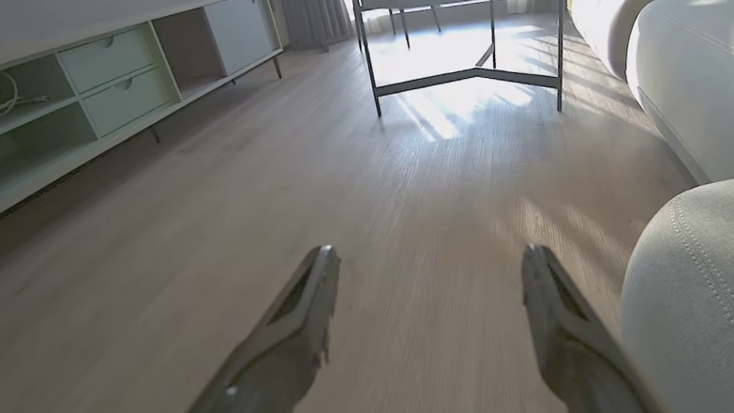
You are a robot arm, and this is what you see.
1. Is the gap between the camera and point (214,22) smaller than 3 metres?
yes
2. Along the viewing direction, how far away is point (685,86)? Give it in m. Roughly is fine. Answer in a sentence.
By my estimate, point (685,86) is 0.9 metres from the camera.
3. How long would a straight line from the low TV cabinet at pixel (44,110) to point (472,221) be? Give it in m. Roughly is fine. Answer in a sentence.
Measured in 3D, the distance from the low TV cabinet at pixel (44,110) to point (472,221) is 1.4 metres.
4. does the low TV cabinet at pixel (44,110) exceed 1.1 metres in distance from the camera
yes
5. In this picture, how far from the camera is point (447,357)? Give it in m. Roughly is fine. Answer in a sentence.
From where the picture was taken, point (447,357) is about 0.8 metres away.
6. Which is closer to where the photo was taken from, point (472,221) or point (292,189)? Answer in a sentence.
The nearer to the camera, of point (472,221) and point (292,189), is point (472,221).
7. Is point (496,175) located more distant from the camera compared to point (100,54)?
no
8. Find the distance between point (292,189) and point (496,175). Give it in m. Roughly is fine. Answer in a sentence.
From point (292,189) to point (496,175) it is 0.6 metres.
